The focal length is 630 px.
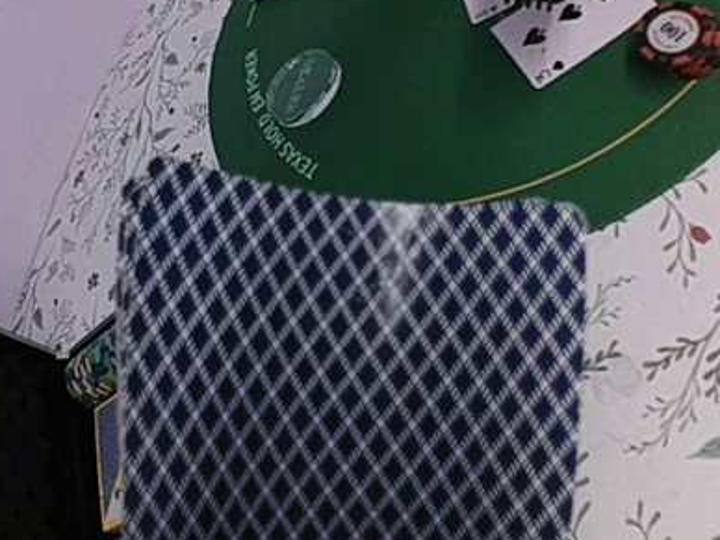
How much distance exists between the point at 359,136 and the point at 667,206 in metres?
0.195

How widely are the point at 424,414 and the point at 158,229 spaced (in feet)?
0.120

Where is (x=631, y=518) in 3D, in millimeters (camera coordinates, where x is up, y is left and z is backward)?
(-103, -111, -230)

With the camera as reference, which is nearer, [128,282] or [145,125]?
[128,282]

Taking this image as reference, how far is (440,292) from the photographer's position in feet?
0.241

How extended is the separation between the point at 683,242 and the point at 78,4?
648 mm

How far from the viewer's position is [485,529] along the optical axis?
6.9cm

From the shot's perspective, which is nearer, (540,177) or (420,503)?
(420,503)

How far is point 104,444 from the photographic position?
0.386m

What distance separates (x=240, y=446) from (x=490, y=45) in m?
0.336

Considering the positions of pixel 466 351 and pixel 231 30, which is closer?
pixel 466 351

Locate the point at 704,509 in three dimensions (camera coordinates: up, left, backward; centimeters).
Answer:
(-9.7, -13.6, -21.5)

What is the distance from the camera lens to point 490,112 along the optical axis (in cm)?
33.8

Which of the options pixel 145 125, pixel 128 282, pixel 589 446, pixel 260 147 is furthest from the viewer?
pixel 145 125

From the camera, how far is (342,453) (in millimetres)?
68

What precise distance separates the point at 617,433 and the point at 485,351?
207mm

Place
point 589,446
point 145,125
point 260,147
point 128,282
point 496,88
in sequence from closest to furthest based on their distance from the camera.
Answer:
point 128,282, point 589,446, point 496,88, point 260,147, point 145,125

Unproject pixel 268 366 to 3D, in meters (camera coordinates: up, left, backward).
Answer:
(-0.011, 0.010, -0.069)

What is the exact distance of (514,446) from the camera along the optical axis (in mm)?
71

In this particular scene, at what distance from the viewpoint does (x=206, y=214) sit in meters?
0.071

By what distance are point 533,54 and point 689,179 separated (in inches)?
4.63

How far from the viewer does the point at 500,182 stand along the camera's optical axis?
32.0cm

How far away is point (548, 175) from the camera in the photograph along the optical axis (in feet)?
1.002
